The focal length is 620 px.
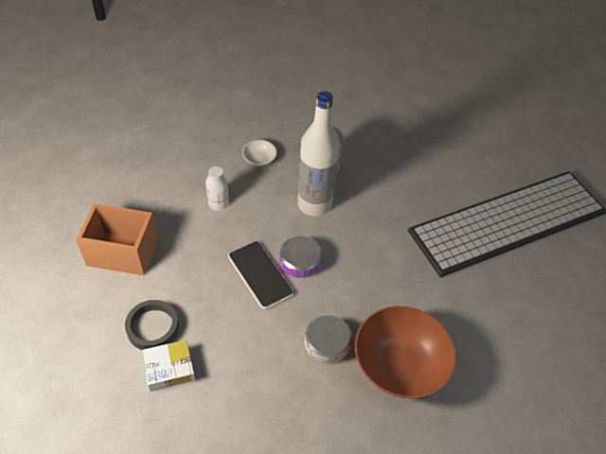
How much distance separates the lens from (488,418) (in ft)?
3.574

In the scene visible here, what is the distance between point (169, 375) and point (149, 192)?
1.485ft

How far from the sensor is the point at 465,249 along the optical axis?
50.81 inches

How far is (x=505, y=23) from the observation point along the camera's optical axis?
1.820m

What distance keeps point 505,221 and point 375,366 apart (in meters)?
0.452

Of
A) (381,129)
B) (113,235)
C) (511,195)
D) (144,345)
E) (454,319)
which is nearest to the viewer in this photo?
(144,345)

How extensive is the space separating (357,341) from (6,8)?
1396 millimetres

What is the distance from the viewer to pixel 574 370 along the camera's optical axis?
45.40 inches

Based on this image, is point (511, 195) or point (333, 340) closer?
point (333, 340)

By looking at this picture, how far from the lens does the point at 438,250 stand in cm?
129.0

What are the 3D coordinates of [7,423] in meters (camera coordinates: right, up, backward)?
(-0.496, -0.329, -1.046)

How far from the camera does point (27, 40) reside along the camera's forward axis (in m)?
1.671

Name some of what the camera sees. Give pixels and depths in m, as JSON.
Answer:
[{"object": "bowl", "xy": [258, 152], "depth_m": 1.450}, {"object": "keyboard", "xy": [505, 223], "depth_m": 1.337}, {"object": "phone", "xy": [260, 274], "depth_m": 1.240}, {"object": "bottle", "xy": [217, 189], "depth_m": 1.291}]

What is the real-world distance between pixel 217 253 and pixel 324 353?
31.8 centimetres

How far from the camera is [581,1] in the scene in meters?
1.909

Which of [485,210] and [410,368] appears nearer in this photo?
[410,368]

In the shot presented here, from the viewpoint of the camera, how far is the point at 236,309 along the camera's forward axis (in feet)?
3.932

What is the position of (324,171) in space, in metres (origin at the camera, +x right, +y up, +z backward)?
(0.042, 0.110, -1.238)
